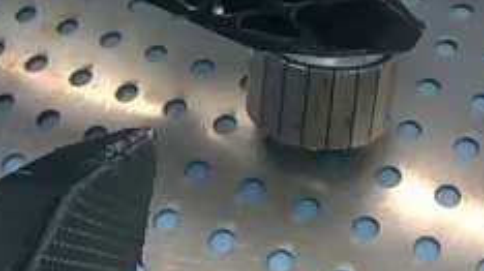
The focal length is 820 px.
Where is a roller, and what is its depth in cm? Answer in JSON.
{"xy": [323, 96], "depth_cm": 19.3}
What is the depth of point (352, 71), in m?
0.190
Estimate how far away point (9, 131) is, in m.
0.223
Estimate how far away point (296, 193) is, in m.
0.210
